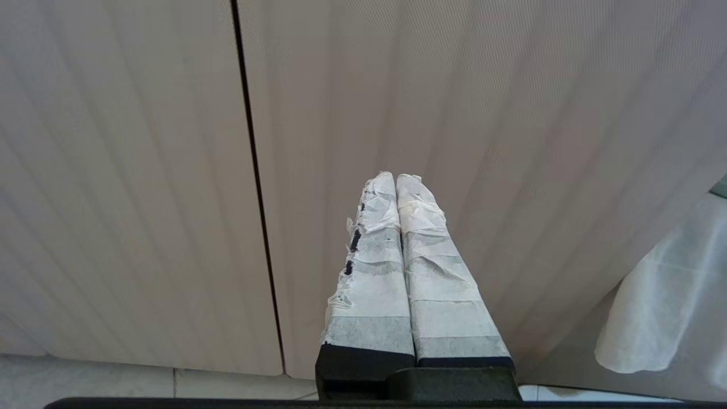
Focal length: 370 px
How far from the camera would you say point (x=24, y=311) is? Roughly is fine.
Somewhere near 0.58 metres.
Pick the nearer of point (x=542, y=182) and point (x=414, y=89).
The closer one is point (x=414, y=89).
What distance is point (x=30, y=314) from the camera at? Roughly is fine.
The camera is 0.59 metres from point (x=30, y=314).
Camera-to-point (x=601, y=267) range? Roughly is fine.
Depth: 0.43 metres.
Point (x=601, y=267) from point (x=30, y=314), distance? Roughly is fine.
Around 0.84 metres.
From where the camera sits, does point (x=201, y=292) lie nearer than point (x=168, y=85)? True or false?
False
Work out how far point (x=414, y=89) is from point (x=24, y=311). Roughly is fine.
I get 0.70 metres.
